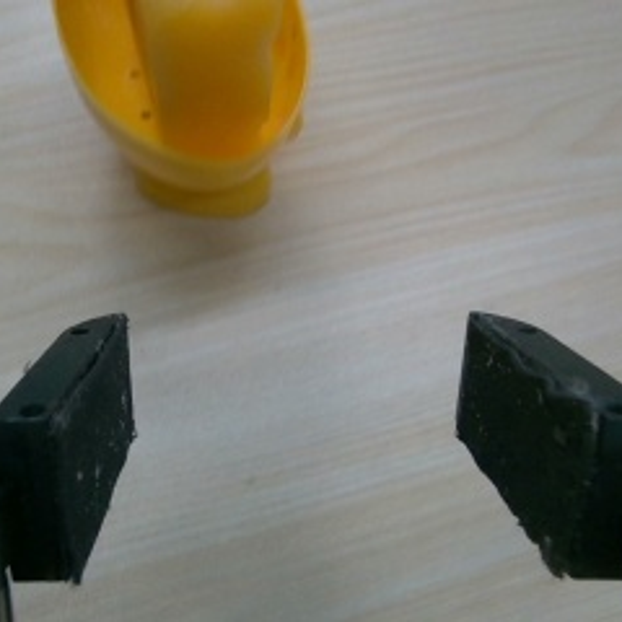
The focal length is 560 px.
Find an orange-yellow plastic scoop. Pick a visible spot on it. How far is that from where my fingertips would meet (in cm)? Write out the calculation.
Where the fingertips would meet: pixel (299, 348), depth: about 11.4 cm
Orange-yellow plastic scoop: pixel (187, 66), depth: about 13.1 cm
Forward = object depth - fingertip depth = 13.1 - 11.4 = 1.7 cm
Right of the fingertips: about -2.4 cm
Down from the fingertips: about -6.5 cm
Total distance = sqrt(forward^2 + right^2 + down^2) = sqrt(1.7^2 + (-2.4)^2 + (-6.5)^2) = 7.1 cm
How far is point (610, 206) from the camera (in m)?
0.224
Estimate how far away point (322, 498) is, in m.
0.167
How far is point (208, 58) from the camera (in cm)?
12.9
